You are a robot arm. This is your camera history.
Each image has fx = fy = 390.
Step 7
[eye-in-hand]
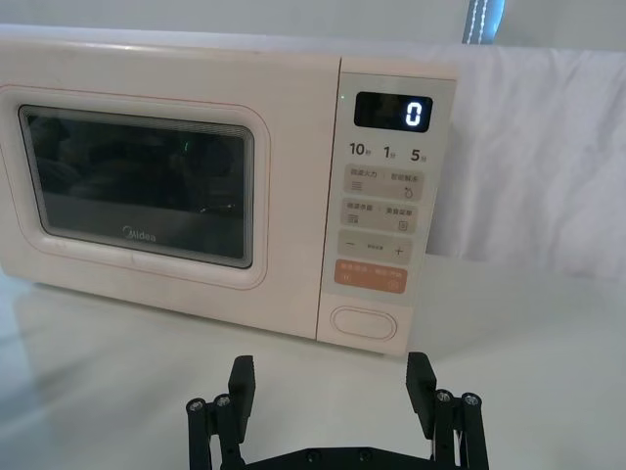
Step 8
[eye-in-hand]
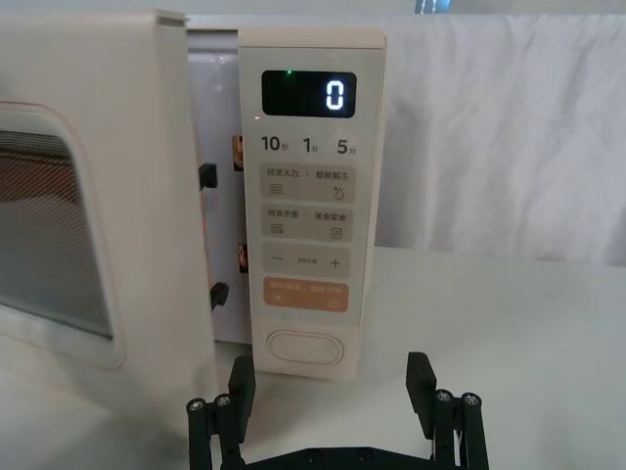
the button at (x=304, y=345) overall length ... 5.7 cm
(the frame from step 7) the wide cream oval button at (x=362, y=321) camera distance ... 33.6 cm
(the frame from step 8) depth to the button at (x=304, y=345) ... 28.4 cm
